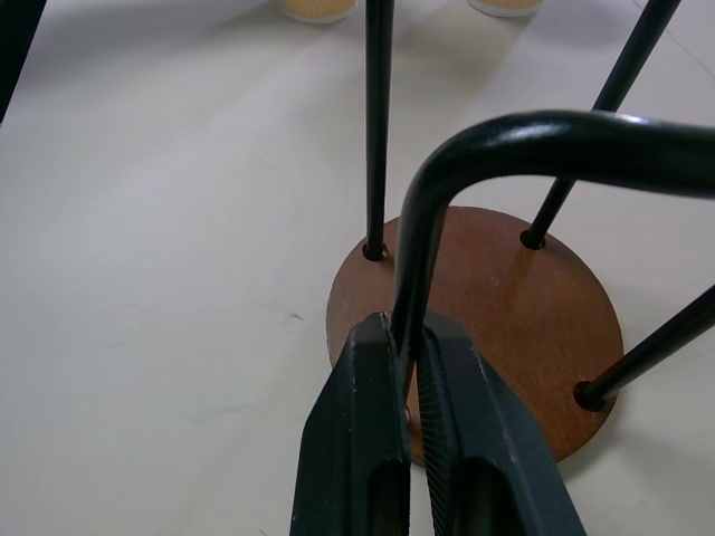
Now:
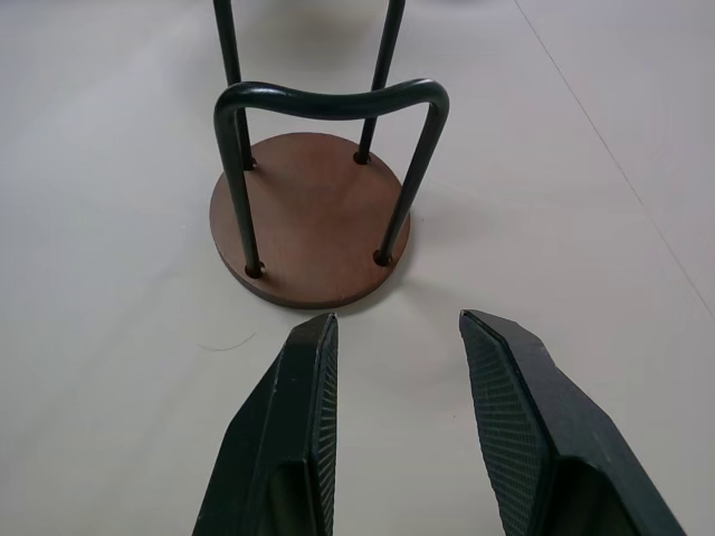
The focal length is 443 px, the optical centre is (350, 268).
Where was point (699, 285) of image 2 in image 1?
out of view
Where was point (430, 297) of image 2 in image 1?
[667, 462]
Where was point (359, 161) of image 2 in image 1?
[529, 244]
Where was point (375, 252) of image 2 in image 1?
[579, 388]
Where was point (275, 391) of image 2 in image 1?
on the gripper
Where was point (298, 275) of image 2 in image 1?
hidden
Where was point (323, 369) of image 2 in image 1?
on the gripper
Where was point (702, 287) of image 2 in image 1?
out of view
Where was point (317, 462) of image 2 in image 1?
on the gripper
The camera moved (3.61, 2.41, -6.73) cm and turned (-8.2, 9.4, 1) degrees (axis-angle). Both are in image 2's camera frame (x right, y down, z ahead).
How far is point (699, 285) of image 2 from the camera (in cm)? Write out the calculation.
Match in image 1: out of view, so can't triangulate
Estimated depth ≈ 26.4 cm
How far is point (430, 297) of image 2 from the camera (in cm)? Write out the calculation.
Match in image 1: (667, 462)
Lens distortion: small
With the camera's turn undone = (667, 462) rotated by (8.2, -9.4, -1) degrees = (559, 372)
Parallax in x = 559 - 430 = 129 px
Pixels from centre = 559 - 350 = 209 px
Depth = (focal length × move right - pixels from centre × move ahead) / parallax = (443 × 3.61 - 209 × (-6.73)) / 129 = (1599.23 - (-1406.57)) / 129 = 3005.8 / 129 = 23.3 cm
